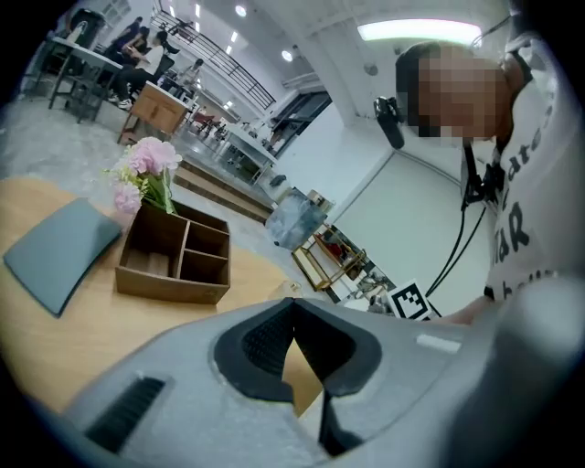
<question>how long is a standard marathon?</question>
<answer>A standard marathon is about 42.2 km long.</answer>
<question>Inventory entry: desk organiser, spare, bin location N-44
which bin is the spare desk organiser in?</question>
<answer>N-44</answer>
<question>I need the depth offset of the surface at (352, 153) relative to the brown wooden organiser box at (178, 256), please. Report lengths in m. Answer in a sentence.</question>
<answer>The front-to-back separation from the brown wooden organiser box at (178, 256) back to the surface at (352, 153) is 2.08 meters.</answer>
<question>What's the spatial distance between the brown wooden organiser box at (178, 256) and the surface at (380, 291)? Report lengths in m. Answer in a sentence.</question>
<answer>Measured point to point, the brown wooden organiser box at (178, 256) and the surface at (380, 291) are 1.92 meters apart.</answer>
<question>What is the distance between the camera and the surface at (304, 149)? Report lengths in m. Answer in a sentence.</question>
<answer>Looking through the camera, the surface at (304, 149) is about 3.12 meters away.</answer>
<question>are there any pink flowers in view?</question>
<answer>Yes, pink flowers</answer>
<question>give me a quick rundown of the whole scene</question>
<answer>A grey gripper with black jaws is over a light wooden table with a brown compartment box, pink flowers and a flat grey-blue item. A person in a white printed shirt is on the right, near a black-and-white square marker. Behind is a large bright room with more tables and people sitting in the distance.</answer>
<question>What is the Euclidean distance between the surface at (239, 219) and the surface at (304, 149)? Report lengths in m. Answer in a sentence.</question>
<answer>The vector from the surface at (239, 219) to the surface at (304, 149) has a length of 2.49 meters.</answer>
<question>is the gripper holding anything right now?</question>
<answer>No, it looks empty</answer>
